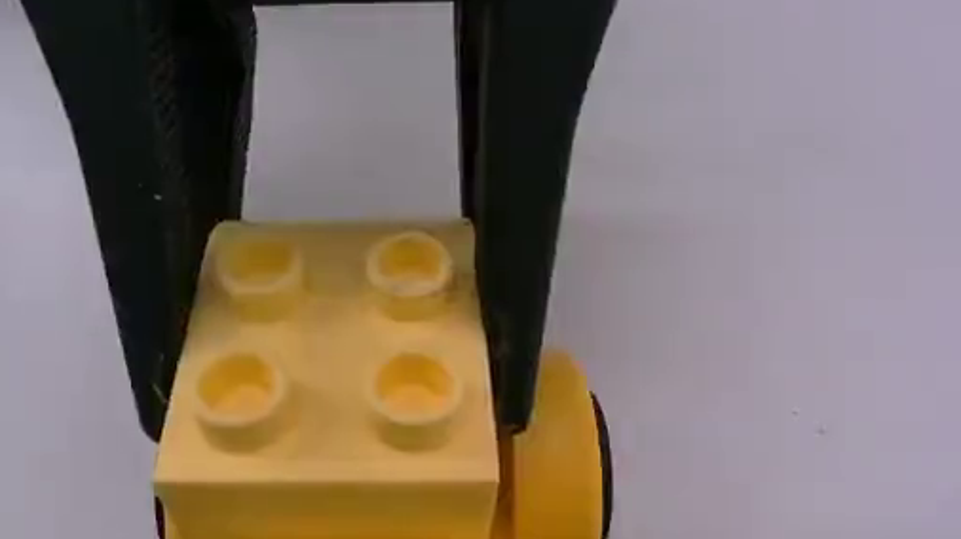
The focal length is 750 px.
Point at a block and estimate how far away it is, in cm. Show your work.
Position in the image: (333, 418)
Endpoints: (172, 401), (488, 366)
Apparent size = sqrt((488 - 172)^2 + (401 - 366)^2) = 318 px
Physical size ≈ 3.3 cm
Depth = focal length * physical size / apparent size = 750 * 3.3 / 318 = 7.8 cm
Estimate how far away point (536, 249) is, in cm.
7.8
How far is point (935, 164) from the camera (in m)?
0.187
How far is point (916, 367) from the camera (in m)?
0.143
